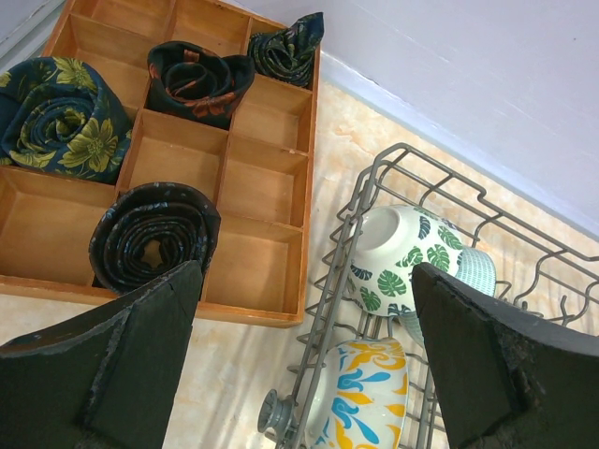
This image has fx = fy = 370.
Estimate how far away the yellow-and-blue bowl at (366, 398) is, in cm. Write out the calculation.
True size ≈ 6.4 cm
Edges: (315, 393), (407, 393)
Size in pixels = 407 - 315 = 92 px
Depth = focal length × true size / size in pixels = 370 × 6.4 / 92 = 25.7 cm
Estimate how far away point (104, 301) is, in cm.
28.5
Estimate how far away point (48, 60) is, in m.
0.30
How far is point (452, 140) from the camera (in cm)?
55.1
